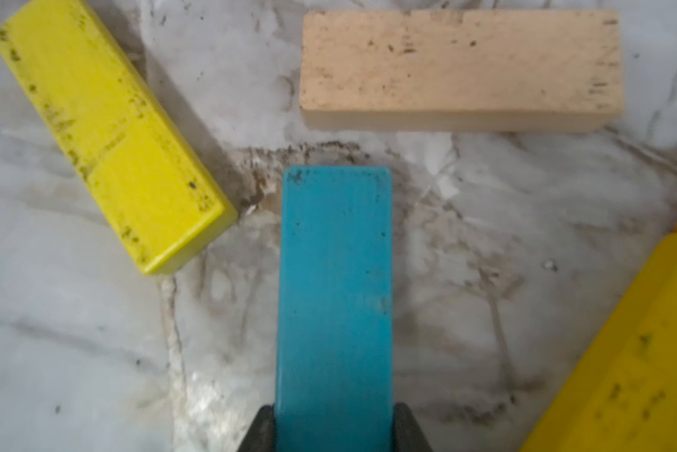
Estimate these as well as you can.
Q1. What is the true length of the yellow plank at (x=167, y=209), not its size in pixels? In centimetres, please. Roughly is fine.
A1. Around 9 cm long.

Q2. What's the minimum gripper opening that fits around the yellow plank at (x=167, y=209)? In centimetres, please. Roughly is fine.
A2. Looks like 3 cm.

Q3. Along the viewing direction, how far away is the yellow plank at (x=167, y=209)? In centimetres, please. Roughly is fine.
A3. 10 cm or so.

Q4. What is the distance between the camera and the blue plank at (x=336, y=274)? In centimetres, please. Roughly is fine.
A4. Approximately 9 cm.

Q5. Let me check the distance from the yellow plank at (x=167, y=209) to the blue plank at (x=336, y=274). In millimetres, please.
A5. approx 51 mm

